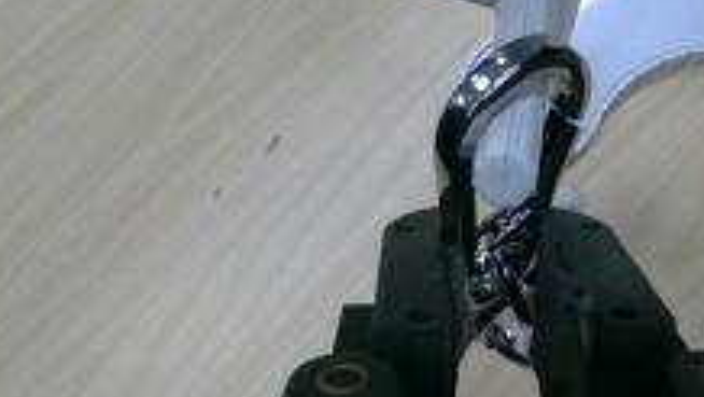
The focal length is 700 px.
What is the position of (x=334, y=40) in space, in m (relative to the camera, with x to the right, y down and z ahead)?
(-0.007, -0.069, 0.312)

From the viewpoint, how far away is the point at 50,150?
34.0 centimetres

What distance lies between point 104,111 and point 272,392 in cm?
14.8

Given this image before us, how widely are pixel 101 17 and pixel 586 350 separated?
0.31 meters

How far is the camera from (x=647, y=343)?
7.1 centimetres

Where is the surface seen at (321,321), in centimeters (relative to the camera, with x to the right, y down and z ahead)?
(-1.2, 5.3, 30.4)

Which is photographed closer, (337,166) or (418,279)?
(418,279)

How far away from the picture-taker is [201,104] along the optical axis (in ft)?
1.06

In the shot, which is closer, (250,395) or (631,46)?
(631,46)

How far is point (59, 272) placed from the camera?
1.098 ft

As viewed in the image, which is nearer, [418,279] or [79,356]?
[418,279]

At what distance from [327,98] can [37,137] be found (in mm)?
138

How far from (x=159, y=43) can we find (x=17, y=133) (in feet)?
0.26

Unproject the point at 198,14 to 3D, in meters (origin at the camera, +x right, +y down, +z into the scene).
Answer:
(-0.067, -0.083, 0.328)

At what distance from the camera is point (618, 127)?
0.28 m

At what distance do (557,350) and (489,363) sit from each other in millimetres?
209

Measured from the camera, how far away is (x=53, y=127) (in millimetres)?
340

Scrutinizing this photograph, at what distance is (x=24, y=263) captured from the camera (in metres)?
0.34

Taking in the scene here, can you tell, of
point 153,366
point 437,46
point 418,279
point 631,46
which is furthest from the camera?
point 153,366

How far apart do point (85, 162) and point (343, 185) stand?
12.1 centimetres

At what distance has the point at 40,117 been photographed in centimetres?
34.2

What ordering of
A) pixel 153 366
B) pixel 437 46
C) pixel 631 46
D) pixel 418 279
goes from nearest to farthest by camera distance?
pixel 418 279 < pixel 631 46 < pixel 437 46 < pixel 153 366

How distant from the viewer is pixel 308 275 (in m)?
0.31
